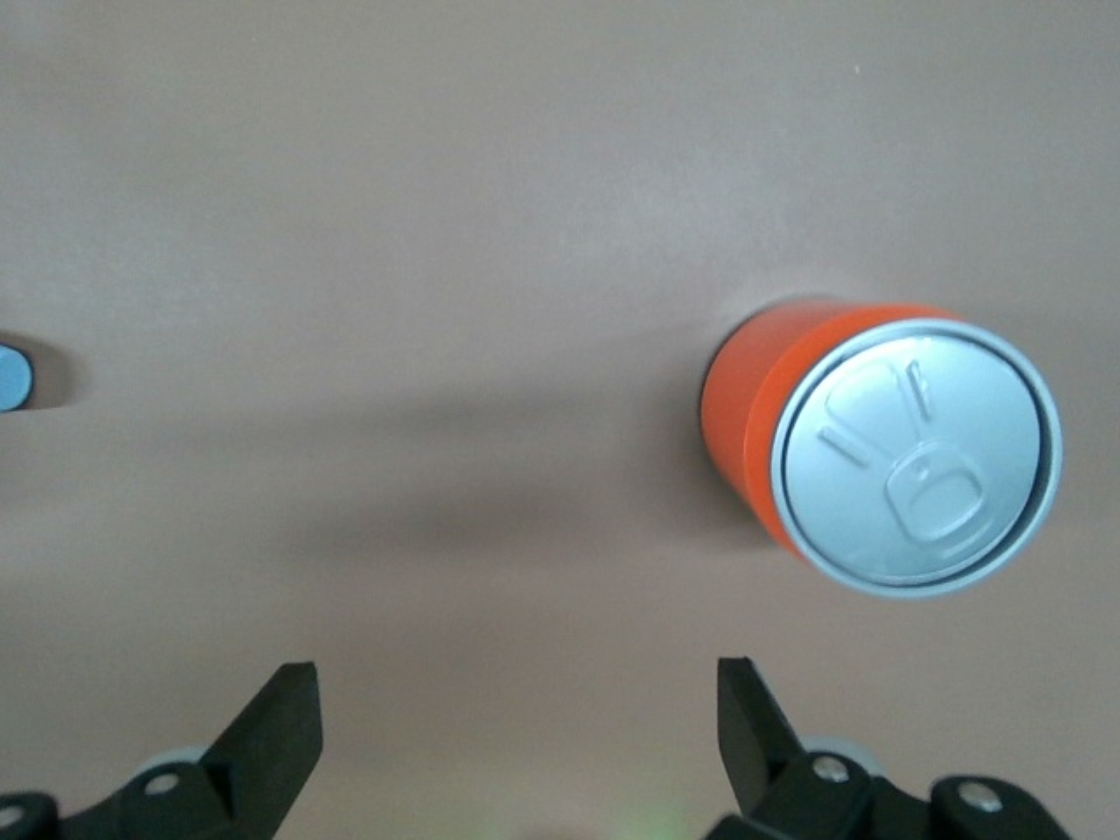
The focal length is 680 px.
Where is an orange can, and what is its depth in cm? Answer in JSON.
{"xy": [884, 433], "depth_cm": 38.3}
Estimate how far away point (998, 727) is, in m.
0.637
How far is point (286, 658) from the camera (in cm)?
65.5
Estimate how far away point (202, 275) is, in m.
0.587
